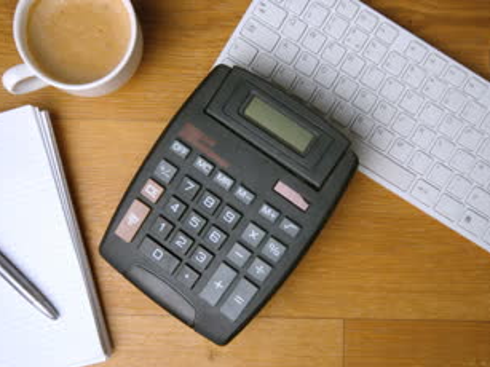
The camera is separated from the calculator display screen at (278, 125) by 533 mm.
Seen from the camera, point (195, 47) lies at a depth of 589 mm.
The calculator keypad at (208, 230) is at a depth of 537 mm.
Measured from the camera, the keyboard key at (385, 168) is 566 mm away.
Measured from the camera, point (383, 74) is 567 mm away.
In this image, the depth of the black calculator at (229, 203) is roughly 537 mm.
